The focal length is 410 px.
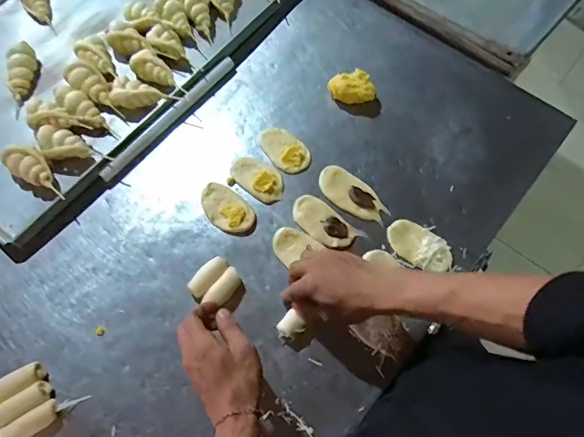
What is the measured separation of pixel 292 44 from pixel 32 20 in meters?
0.477

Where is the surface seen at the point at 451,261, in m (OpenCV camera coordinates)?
(0.223, 0.060, 0.568)

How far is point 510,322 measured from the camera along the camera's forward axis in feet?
1.221

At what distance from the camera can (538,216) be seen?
154.7cm

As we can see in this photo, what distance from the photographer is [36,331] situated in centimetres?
54.4

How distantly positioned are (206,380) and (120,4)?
0.719 m

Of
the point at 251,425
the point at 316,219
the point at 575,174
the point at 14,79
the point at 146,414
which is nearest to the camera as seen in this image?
the point at 251,425

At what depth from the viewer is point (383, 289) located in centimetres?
44.1

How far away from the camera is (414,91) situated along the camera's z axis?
0.678 m

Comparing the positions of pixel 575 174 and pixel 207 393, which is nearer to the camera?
pixel 207 393

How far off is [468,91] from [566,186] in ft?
3.663

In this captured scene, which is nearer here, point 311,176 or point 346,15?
point 311,176

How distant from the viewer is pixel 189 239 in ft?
1.952

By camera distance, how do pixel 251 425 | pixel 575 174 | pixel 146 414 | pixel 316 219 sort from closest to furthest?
pixel 251 425
pixel 146 414
pixel 316 219
pixel 575 174

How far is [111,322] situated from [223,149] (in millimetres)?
303

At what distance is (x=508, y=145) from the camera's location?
0.637 meters

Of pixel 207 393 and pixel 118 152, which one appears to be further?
pixel 118 152

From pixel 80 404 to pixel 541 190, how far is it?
1.629m

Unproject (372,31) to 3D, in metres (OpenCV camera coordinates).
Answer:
(0.145, -0.338, 0.733)

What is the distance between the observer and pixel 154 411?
50.5 cm

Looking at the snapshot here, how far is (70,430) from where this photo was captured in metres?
0.496

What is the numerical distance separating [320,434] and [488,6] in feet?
2.610

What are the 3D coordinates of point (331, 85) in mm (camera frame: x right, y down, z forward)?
(65, -217, 661)
